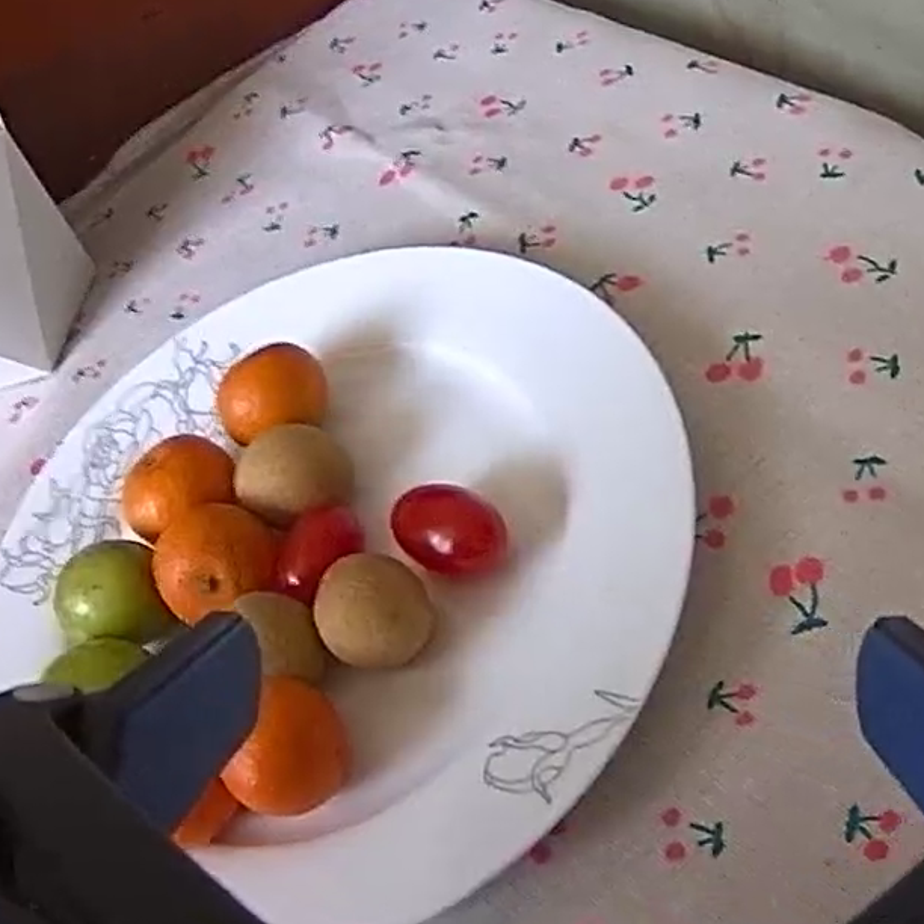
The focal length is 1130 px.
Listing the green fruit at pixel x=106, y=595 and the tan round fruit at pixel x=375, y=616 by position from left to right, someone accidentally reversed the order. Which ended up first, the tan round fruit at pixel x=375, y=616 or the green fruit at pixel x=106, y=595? the tan round fruit
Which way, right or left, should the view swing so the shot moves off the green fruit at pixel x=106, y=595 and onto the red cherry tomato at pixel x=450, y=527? right
